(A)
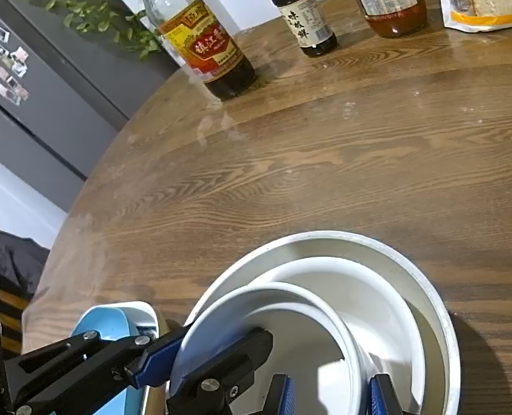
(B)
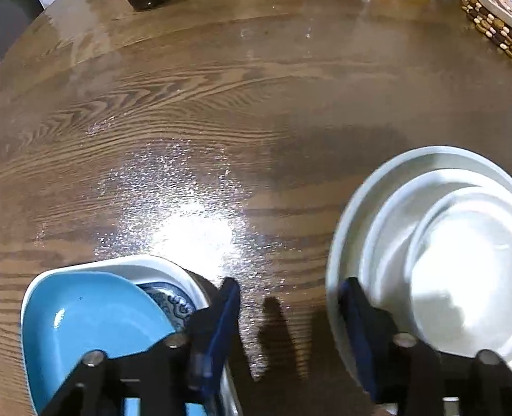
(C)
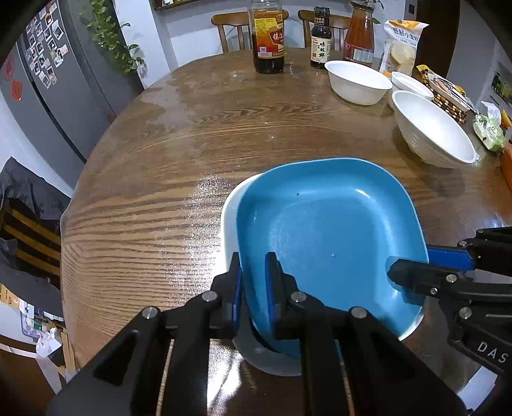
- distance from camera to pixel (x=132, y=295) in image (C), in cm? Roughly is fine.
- 14 centimeters
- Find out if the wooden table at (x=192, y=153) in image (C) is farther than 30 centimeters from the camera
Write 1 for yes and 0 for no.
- 0
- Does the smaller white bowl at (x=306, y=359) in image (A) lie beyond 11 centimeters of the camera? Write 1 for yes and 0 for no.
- 1
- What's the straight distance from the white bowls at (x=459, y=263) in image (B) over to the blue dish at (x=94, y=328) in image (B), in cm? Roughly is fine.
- 21 centimeters
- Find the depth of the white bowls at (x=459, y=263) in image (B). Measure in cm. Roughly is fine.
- 11 centimeters
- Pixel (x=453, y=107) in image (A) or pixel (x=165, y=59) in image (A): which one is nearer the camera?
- pixel (x=453, y=107) in image (A)
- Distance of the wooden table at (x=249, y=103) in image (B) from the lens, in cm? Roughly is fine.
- 21 centimeters
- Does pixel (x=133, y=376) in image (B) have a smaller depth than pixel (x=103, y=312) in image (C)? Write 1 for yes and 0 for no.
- 1
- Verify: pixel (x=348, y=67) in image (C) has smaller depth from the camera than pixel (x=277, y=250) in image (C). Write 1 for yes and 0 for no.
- 0
